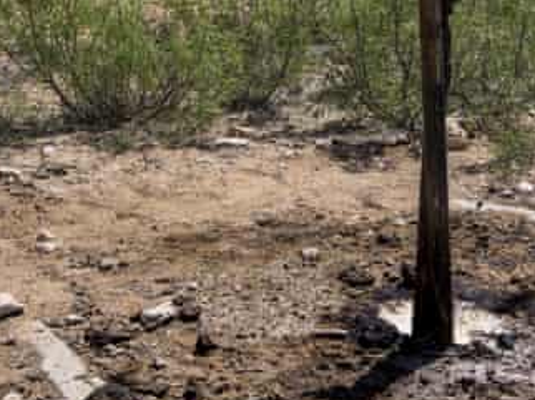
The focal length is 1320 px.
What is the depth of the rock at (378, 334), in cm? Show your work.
Edge pixels: (354, 331), (402, 336)
Physical size: about 17.0 cm
Size in the image = sqrt((402 - 354)^2 + (336 - 331)^2) = 48 px
Distance from the camera = focal length * physical size / size in the image = 1320 * 17.0 / 48 = 467.5 cm
